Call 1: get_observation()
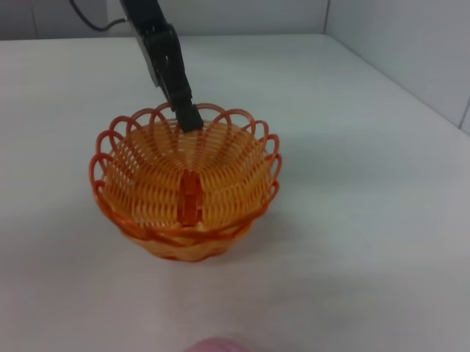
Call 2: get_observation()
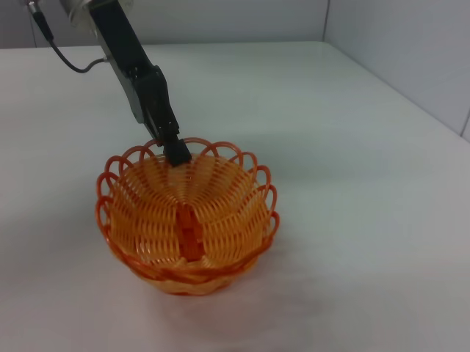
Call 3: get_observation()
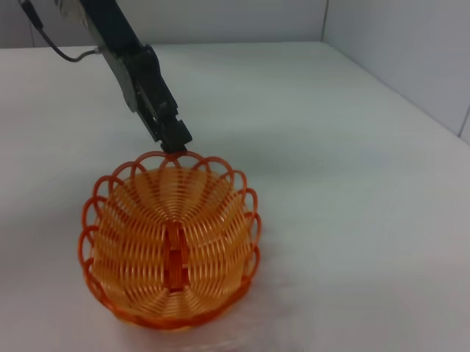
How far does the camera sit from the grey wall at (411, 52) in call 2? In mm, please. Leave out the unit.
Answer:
591
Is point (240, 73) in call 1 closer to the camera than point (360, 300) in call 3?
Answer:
no
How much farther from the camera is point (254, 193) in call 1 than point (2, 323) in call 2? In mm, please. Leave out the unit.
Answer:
63
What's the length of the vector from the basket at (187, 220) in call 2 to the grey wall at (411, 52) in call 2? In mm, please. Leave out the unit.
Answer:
414
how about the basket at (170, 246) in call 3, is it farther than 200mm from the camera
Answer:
yes
